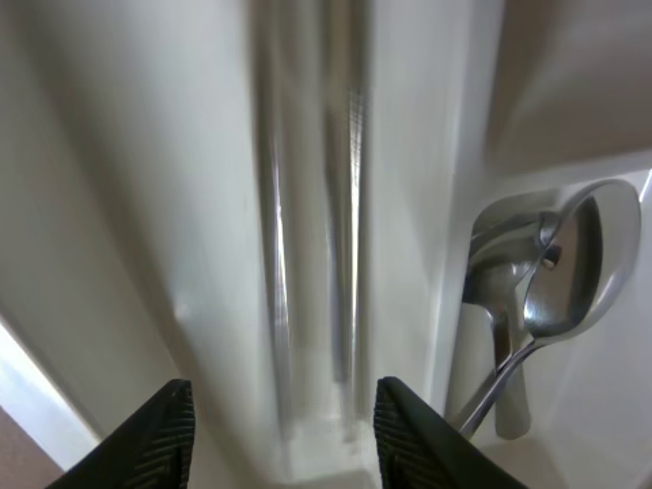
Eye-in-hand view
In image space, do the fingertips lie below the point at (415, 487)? Nope.
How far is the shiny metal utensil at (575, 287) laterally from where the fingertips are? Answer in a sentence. The horizontal offset in the image from the tool tip to the shiny metal utensil at (575, 287) is 4.4 inches to the right.
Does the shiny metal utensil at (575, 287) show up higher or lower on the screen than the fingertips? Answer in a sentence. The shiny metal utensil at (575, 287) is higher in the photo.
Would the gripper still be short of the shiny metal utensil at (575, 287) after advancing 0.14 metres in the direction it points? Nope
